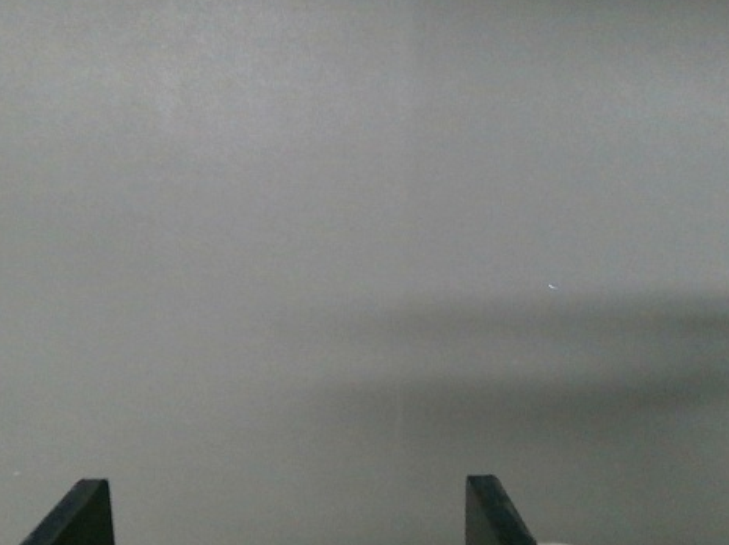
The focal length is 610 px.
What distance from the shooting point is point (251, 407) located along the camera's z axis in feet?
1.90

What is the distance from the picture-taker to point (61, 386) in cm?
56.4

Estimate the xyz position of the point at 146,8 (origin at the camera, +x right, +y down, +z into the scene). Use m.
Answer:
(-0.186, -0.225, 0.511)

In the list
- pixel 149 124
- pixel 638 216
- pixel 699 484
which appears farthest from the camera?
pixel 699 484

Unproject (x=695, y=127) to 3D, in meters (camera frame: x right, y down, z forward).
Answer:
(0.291, -0.128, 0.553)

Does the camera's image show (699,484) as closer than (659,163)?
No

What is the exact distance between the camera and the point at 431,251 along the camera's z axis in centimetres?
56.0

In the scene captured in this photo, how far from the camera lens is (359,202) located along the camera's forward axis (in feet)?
1.80

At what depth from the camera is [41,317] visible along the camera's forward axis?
55.1 cm

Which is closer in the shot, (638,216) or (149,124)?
(149,124)

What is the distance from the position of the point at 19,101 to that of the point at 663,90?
56.4cm

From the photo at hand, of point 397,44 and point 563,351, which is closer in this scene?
point 397,44

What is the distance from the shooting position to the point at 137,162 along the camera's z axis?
53.2 cm

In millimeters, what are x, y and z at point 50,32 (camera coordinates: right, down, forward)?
(-270, -207, 509)

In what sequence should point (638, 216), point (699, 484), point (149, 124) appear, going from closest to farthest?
point (149, 124)
point (638, 216)
point (699, 484)

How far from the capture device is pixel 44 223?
1.761 ft

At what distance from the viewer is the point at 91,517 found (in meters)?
0.13

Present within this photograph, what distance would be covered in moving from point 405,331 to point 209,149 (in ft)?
0.80

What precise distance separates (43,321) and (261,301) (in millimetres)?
207

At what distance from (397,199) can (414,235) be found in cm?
3.6

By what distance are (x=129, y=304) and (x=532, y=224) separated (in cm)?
37.8

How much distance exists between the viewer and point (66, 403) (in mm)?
568

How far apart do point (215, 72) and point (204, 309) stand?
0.21 meters
